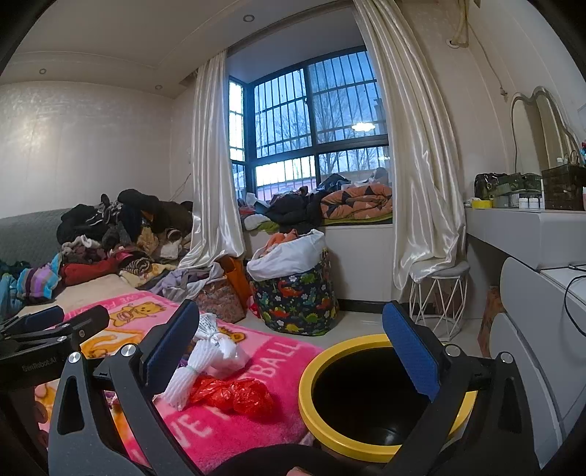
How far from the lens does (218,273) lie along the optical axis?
5.264ft

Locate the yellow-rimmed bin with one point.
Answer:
(311, 421)

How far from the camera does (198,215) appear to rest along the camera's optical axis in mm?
1956

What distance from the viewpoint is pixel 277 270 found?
1238mm

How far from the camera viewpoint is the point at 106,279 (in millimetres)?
1086

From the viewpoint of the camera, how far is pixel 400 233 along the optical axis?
1.206 meters

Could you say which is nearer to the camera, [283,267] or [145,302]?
[145,302]

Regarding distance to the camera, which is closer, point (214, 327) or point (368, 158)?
point (214, 327)

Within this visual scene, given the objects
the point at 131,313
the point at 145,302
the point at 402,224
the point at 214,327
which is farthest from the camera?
the point at 402,224

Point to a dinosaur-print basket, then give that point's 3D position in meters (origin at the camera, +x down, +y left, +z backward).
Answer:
(296, 303), at (0.368, -0.030, -1.264)

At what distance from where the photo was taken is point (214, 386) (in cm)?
26.6

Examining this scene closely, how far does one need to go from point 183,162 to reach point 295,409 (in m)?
2.708

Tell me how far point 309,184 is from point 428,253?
5.192ft

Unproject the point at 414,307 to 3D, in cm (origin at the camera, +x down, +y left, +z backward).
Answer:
(42.3, -76.4, -120.7)

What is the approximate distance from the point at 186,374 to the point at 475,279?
1519 mm

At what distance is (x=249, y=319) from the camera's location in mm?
1624

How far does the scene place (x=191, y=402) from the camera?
252 mm

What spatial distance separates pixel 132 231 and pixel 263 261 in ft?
3.792

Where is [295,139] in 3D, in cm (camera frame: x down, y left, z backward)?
(-117.3, -4.7, -245.3)
